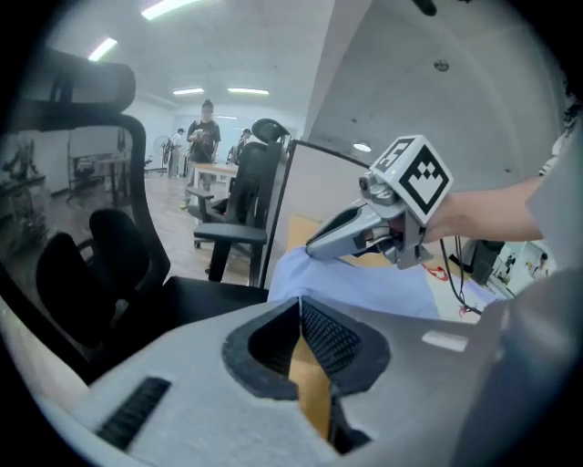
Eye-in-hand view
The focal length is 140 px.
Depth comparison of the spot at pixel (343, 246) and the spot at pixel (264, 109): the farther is the spot at pixel (264, 109).
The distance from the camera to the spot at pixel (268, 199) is 61.4 cm.
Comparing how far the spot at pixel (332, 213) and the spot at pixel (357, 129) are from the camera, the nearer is the spot at pixel (332, 213).
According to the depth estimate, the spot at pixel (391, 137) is 373.9 cm from the camera.
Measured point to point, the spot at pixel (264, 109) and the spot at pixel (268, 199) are 489.6 cm apart.
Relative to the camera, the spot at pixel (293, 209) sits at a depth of 48.9 cm.
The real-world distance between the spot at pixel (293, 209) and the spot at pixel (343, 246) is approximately 34.7 cm.
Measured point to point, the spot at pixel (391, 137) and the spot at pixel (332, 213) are 561.5 cm apart.
